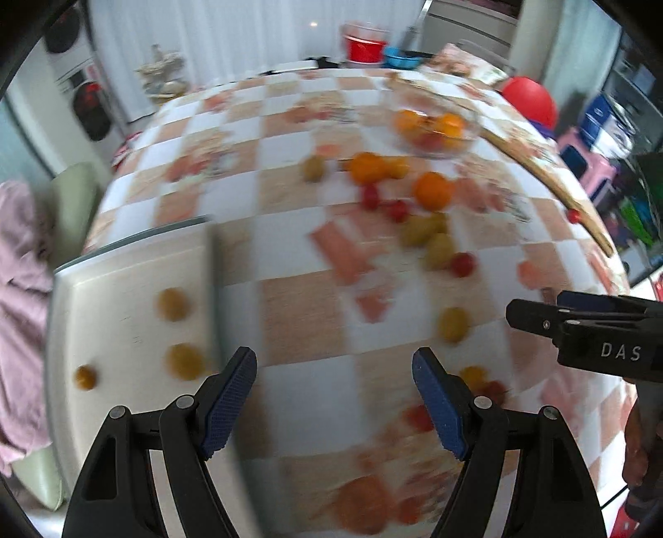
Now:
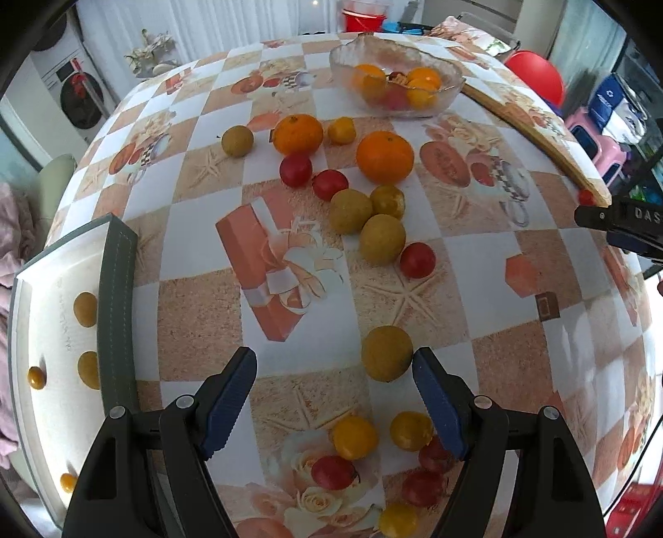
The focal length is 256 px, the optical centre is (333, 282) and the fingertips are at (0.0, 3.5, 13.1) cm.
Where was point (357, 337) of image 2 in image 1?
[430, 318]
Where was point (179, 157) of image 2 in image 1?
[251, 175]
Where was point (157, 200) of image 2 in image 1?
[236, 211]
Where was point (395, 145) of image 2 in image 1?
[441, 183]
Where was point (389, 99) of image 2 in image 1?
[427, 142]
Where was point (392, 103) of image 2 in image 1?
[429, 146]
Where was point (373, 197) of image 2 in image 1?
[433, 221]
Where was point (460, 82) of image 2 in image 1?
[478, 127]
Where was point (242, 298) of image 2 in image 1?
[340, 293]
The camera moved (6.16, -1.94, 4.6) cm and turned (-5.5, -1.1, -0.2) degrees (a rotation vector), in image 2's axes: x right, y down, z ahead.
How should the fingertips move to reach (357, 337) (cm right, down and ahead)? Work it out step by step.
Match in image 1: (430, 318)
Lens distortion: too large to triangulate
Depth by eye ≈ 13.3 cm
Right of the camera = (x - centre x) × depth / focal length = (357 - 333) × 13.3 / 256 = 1.2 cm
Down from the camera = (y - centre y) × depth / focal length = (337 - 282) × 13.3 / 256 = 2.9 cm
From the fingertips = (right, down, depth) - fingertips = (1.2, 2.9, 13.3) - (0.0, 3.5, 13.1) = (1.2, -0.6, 0.2) cm
Is that point where the fingertips would close? yes
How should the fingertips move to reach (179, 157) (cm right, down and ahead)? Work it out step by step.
Match in image 1: (251, 175)
Lens distortion: too large to triangulate
Depth by eye ≈ 18.5 cm
Right of the camera ≈ -14.3 cm
Down from the camera ≈ -11.6 cm
From the fingertips = (right, down, depth) - fingertips = (-14.3, -11.6, 18.5) - (0.0, 3.5, 13.1) = (-14.3, -15.1, 5.4) cm
Is that point where the fingertips would close? no
